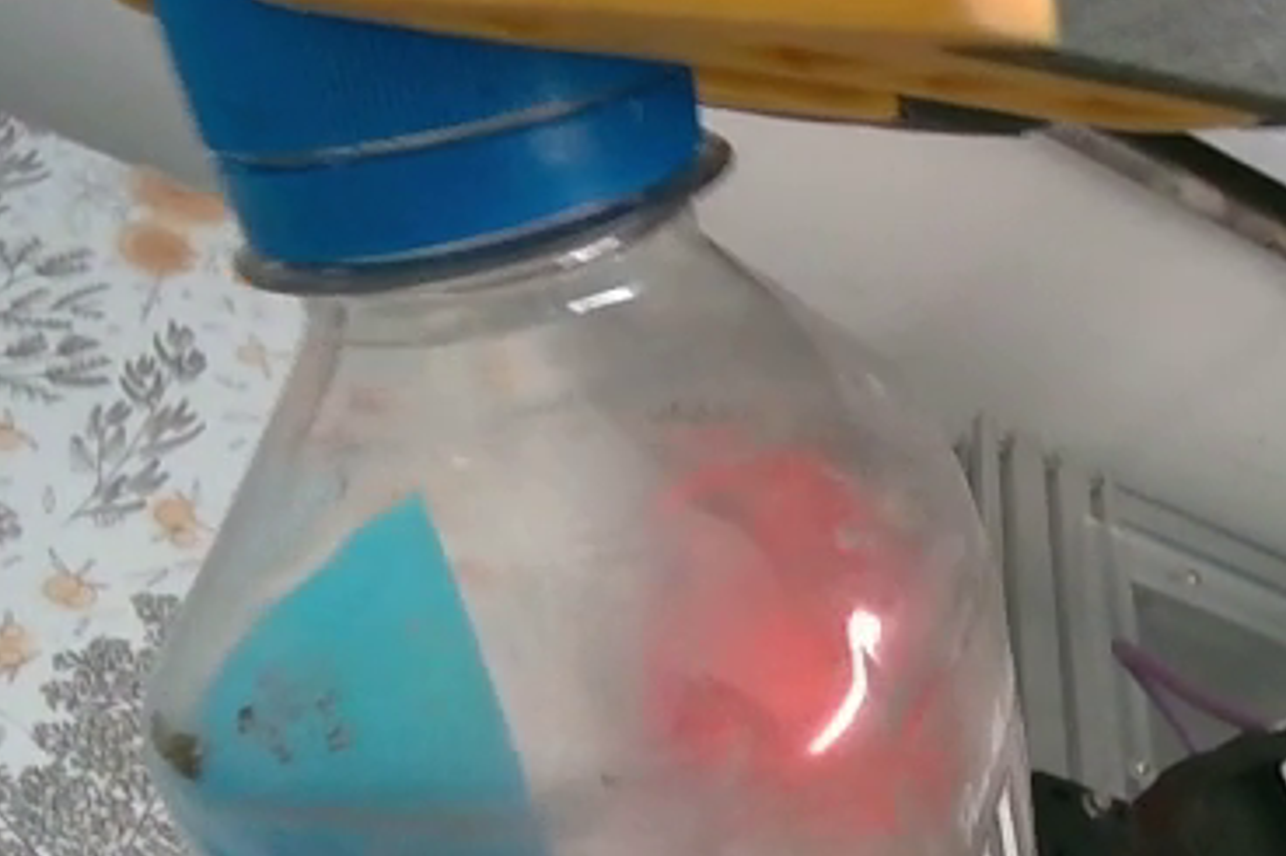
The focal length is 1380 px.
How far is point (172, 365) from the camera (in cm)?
52.8
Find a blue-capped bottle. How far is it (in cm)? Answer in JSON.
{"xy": [581, 690], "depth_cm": 7.9}
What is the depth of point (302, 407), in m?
0.08
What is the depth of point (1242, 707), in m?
0.71
